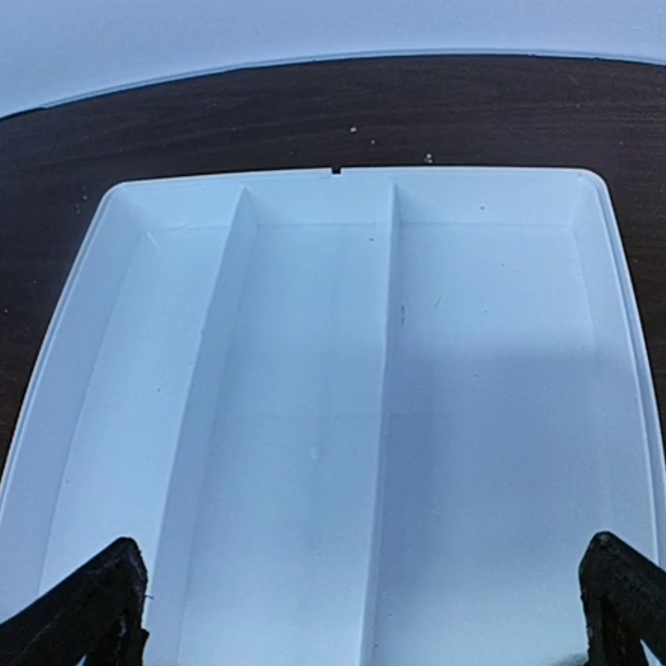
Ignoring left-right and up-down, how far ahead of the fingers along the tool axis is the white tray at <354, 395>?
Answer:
13.0 centimeters.
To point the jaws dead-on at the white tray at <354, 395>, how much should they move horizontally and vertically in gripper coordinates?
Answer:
0.3 centimeters left; 4.4 centimeters down.
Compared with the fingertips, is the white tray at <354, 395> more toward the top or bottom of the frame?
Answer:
Top.
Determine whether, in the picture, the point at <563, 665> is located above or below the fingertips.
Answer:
Below.
